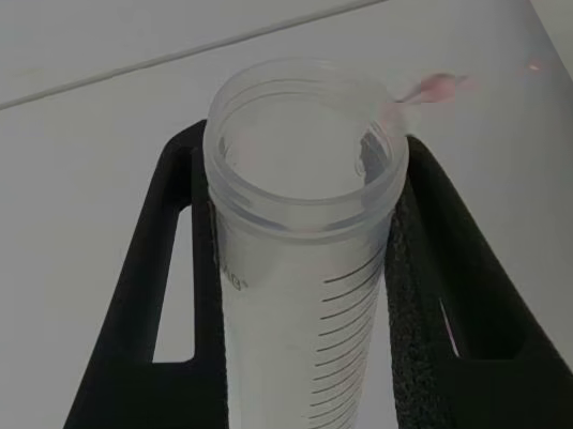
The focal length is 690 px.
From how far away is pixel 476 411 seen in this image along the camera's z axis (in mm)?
75

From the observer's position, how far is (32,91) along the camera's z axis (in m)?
0.413

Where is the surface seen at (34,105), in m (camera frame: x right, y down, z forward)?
(-0.154, -0.067, 0.409)

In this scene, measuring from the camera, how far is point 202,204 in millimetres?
112

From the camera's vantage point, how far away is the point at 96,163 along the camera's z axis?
1.291 ft

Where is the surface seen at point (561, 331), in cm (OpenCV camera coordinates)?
(13.3, 5.6, 34.8)

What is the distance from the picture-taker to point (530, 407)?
0.075 meters

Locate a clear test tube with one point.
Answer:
(303, 266)

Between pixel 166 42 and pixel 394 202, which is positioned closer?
pixel 394 202

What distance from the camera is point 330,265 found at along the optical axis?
0.114 metres

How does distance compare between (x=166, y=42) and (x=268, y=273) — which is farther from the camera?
(x=166, y=42)

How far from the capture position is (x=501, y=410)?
0.246ft

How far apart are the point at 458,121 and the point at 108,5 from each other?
8.95 inches

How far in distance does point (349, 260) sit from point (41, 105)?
0.343 m

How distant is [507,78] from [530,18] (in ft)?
0.143

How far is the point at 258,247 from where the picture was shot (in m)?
0.112
